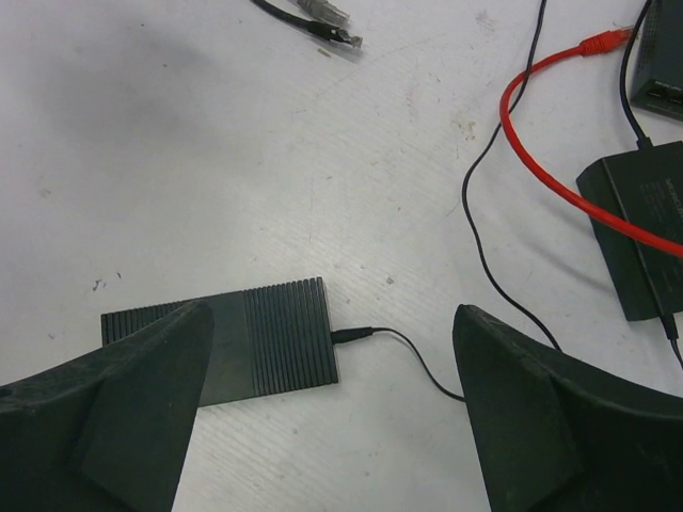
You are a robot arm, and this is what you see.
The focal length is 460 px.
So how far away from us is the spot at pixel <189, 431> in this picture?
Roughly 12.7 cm from the viewpoint.
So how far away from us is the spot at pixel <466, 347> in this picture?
Roughly 13.3 cm from the viewpoint.
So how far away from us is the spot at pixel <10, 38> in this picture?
Roughly 36.6 cm from the viewpoint.
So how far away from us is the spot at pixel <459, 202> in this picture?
Roughly 32.6 cm from the viewpoint.
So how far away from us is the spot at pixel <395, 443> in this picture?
Roughly 28.9 cm from the viewpoint.
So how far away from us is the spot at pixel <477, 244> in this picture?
Roughly 31.8 cm from the viewpoint.
